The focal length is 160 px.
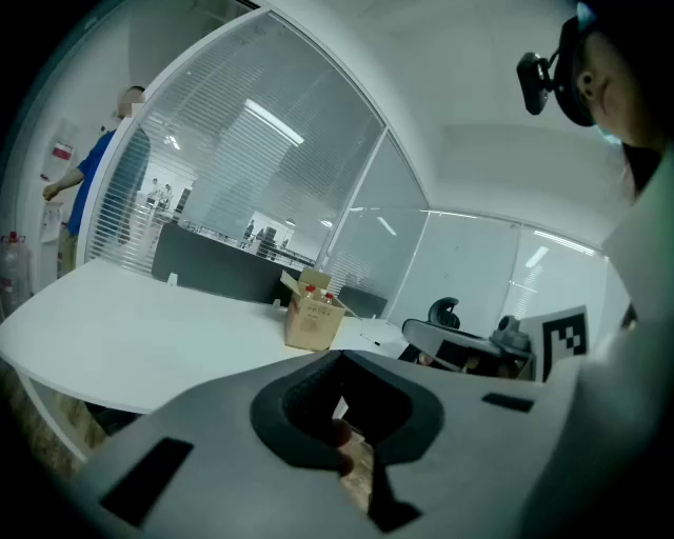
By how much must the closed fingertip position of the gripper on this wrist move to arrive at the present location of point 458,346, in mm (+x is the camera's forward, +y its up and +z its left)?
(7, -17, -101)

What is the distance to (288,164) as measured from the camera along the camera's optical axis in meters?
0.746

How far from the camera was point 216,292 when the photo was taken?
65.4cm

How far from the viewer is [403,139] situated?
1231mm

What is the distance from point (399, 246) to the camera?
1.669m

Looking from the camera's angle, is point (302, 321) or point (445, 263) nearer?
point (302, 321)

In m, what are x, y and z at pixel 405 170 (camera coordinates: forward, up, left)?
(1.396, 1.025, -0.678)

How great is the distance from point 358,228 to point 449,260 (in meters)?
1.254

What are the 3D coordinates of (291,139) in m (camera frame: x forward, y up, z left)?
(0.700, 0.712, 0.262)

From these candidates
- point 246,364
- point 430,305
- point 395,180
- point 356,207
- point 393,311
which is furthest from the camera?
point 393,311

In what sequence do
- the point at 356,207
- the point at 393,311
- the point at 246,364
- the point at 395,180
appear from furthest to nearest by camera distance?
1. the point at 393,311
2. the point at 395,180
3. the point at 356,207
4. the point at 246,364

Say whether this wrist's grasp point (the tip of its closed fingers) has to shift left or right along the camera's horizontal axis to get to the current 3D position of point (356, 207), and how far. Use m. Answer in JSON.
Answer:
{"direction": "right", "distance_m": 0.118}

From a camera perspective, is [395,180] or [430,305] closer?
[395,180]

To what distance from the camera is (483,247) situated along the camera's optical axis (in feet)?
4.682

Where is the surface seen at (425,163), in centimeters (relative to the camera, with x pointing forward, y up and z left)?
(158.6, 130.5, -105.6)

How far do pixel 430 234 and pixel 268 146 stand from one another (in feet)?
6.542

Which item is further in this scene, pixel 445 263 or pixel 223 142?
pixel 445 263

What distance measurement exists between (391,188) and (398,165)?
0.271 metres

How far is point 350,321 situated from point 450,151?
2845mm

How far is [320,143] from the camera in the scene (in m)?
0.805

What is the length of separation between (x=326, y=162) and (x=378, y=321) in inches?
61.56

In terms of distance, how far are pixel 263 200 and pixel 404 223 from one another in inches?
55.96

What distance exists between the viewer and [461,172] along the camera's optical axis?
166.9 centimetres

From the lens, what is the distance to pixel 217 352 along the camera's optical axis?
36.6 cm

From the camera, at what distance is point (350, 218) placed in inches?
43.71

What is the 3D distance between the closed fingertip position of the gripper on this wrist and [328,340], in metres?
0.584

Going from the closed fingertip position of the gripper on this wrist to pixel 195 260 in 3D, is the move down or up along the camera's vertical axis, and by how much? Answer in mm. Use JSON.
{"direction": "up", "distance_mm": 96}
